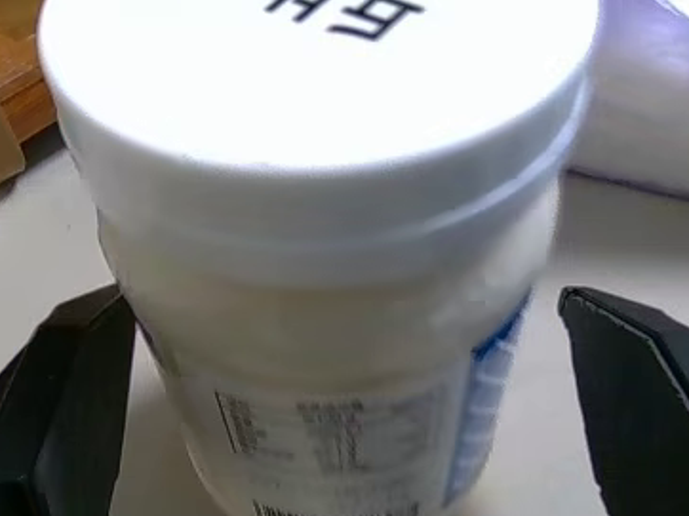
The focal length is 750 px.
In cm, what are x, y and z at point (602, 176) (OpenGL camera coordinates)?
(5.6, 1.8, -16.9)

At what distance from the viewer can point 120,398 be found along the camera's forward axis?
0.314 feet

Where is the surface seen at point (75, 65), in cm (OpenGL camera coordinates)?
(-2.3, 1.7, -6.4)

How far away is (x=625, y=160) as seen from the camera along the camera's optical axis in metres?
0.165

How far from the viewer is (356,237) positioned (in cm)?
6.0

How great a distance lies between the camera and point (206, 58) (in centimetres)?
6.4

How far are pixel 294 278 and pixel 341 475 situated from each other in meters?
0.039

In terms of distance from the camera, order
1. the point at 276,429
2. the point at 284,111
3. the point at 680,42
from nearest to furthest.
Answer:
the point at 284,111
the point at 276,429
the point at 680,42

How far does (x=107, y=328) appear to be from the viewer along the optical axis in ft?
0.297

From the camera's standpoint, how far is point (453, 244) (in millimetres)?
64

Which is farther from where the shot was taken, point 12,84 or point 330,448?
point 12,84

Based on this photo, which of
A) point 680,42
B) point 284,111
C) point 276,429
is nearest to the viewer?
point 284,111

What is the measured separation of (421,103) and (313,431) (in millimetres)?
41

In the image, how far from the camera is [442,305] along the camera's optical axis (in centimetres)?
7.0

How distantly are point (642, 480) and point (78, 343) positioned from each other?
0.216 feet

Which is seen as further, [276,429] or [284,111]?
[276,429]

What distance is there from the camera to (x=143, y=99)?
0.061 m

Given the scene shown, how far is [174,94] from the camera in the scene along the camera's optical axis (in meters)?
0.061

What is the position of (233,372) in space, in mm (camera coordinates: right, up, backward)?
(-12, -12, -77)

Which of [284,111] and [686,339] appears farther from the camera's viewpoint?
[686,339]
